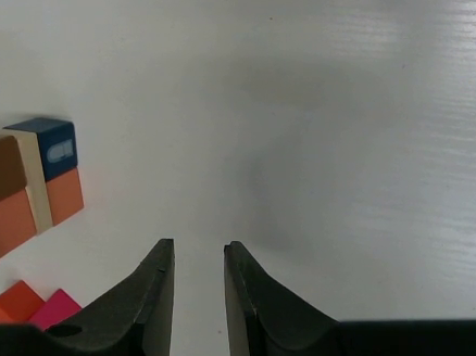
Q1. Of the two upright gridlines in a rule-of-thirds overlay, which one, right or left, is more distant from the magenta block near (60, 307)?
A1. right

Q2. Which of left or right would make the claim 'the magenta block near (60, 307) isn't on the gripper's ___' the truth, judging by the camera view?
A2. right

